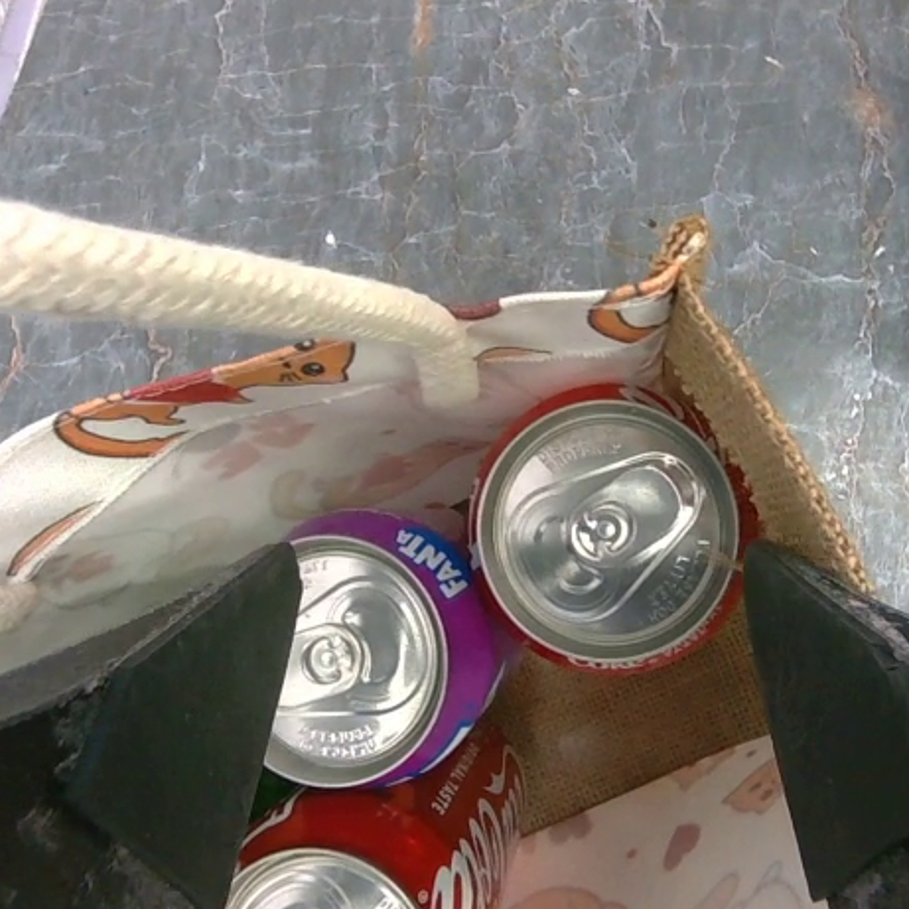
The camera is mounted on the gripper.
Q: I'm about to grab the red can near (610, 525). How wide is it? Give it in m.
A: 0.057
Q: Roughly how far is the purple Fanta can near (361, 659) from the red can near (610, 525) in the actual scene? Give it in m.
A: 0.061
